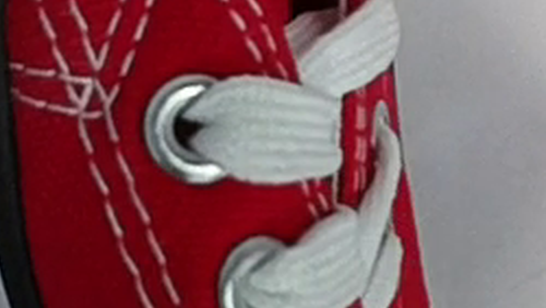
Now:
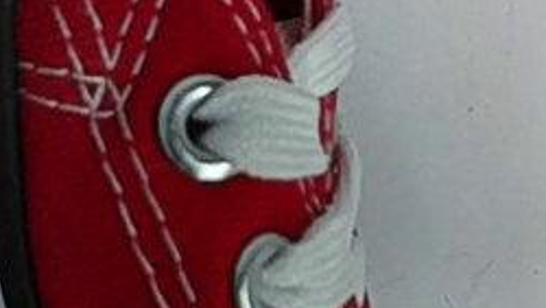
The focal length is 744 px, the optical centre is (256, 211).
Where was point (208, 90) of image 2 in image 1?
moved
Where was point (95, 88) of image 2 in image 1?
moved
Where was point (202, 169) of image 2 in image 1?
moved
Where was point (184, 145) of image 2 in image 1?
moved
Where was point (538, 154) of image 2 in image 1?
out of view
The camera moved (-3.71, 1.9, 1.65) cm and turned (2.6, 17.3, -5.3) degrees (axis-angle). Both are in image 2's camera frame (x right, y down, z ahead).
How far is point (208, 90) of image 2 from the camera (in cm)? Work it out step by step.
Match in image 1: it moved, so can't triangulate
Depth ≈ 7.3 cm
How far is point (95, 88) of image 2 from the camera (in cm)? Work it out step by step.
Match in image 1: it moved, so can't triangulate
Depth ≈ 6.9 cm
